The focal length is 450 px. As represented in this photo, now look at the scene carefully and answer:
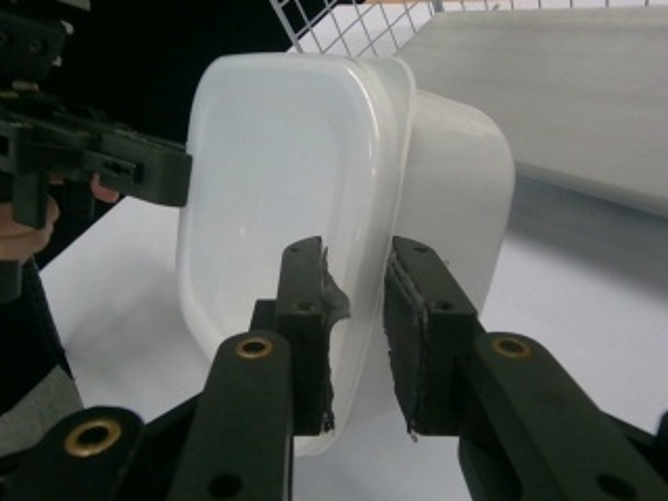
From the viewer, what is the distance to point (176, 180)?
0.629ft

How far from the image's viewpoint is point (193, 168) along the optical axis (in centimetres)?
20.2

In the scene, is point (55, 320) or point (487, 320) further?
point (55, 320)

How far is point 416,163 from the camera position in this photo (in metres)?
0.129

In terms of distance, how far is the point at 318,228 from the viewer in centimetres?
12.6

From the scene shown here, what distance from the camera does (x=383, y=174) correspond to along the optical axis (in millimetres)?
100

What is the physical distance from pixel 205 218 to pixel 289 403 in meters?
0.148

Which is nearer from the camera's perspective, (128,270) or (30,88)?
(30,88)

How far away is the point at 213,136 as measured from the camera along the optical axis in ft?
0.619

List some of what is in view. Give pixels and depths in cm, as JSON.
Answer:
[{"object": "container", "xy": [293, 188], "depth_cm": 14.2}]

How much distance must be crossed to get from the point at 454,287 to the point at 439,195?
62 mm

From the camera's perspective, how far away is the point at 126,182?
0.190 meters

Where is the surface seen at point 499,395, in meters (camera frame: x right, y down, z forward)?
(0.022, 0.020, 0.062)

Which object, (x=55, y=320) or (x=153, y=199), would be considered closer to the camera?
(x=153, y=199)

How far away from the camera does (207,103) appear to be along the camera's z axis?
193mm

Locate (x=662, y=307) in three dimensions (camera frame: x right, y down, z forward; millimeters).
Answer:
(146, 25, 205)

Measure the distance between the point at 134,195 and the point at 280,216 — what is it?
0.262 ft

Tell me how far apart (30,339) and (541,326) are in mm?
1358
